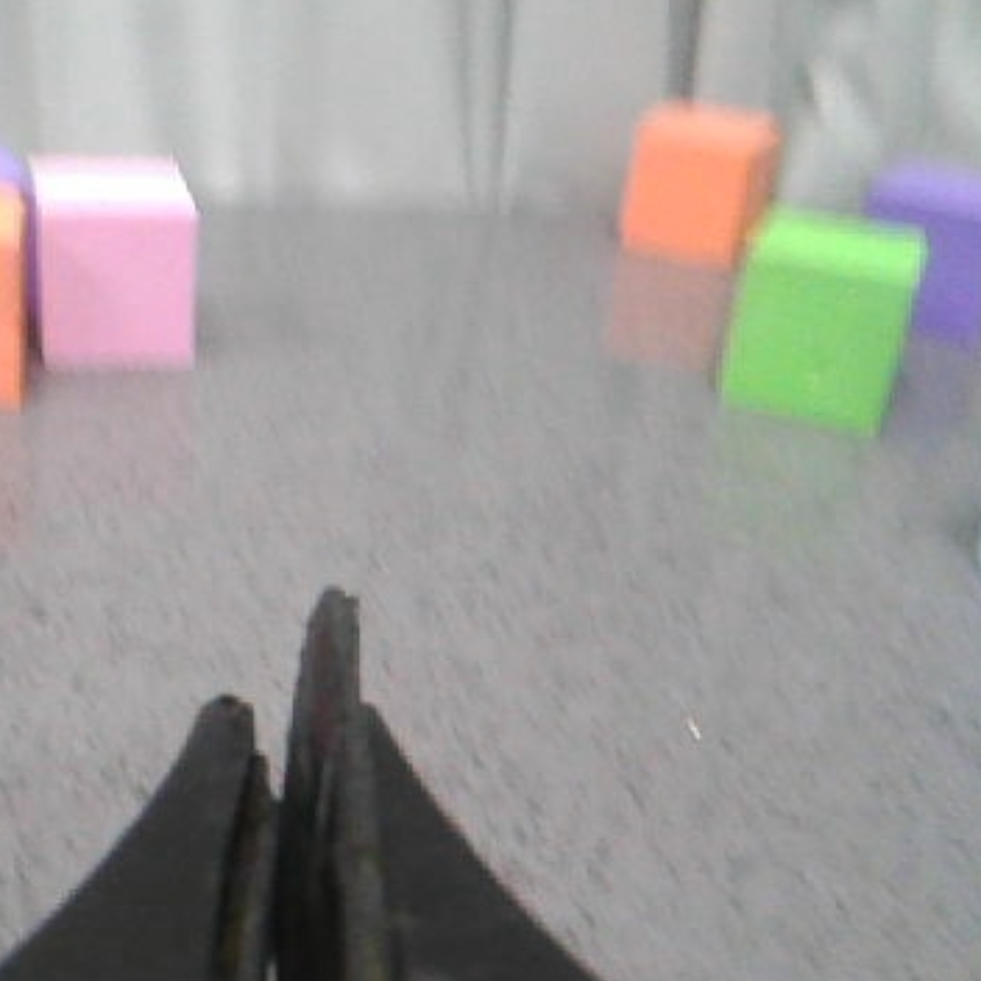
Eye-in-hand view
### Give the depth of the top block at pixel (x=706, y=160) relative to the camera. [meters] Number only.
0.696

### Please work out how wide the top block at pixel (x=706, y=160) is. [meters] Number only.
0.071

